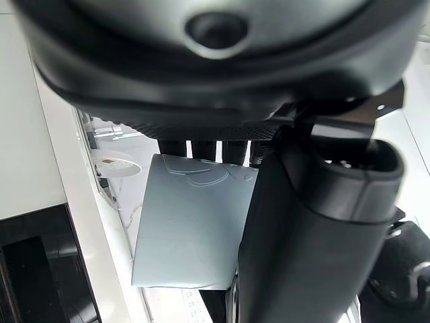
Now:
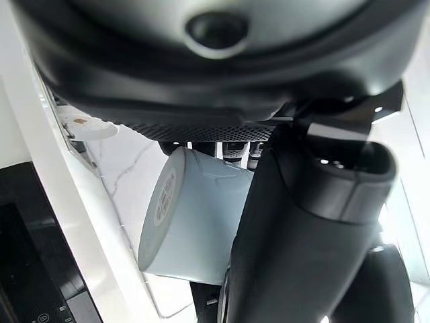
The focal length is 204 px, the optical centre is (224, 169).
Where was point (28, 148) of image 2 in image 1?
[64, 188]
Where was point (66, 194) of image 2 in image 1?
[93, 233]
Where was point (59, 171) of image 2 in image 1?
[89, 212]
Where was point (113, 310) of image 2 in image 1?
out of view
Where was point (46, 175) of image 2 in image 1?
[78, 215]
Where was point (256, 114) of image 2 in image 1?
on the gripper
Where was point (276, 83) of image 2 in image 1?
on the gripper
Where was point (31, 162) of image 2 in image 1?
[66, 202]
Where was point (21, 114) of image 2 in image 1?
[64, 158]
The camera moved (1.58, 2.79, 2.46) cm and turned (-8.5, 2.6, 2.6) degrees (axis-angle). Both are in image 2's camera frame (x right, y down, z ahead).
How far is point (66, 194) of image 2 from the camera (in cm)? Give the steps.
In image 1: (93, 233)
Lens distortion: small
Corrected for the turn = (93, 233) rotated by (8.5, -2.6, -2.6) degrees = (87, 208)
Disparity in x = 87 - 66 = 21 px
Pixels from centre = 87 - 224 = -137 px
Depth = (focal length * move right - pixels from centre * move ahead) / disparity = (204 * 1.58 - (-137) * 2.46) / 21 = (322.32 - (-337.02)) / 21 = 659.34 / 21 = 31.4 cm
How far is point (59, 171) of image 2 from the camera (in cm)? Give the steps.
In image 1: (89, 212)
Lens distortion: small
Corrected for the turn = (89, 212) rotated by (8.5, -2.6, -2.6) degrees = (80, 188)
Disparity in x = 80 - 59 = 21 px
Pixels from centre = 80 - 224 = -144 px
Depth = (focal length * move right - pixels from centre * move ahead) / disparity = (204 * 1.58 - (-144) * 2.46) / 21 = (322.32 - (-354.24)) / 21 = 676.56 / 21 = 32.2 cm
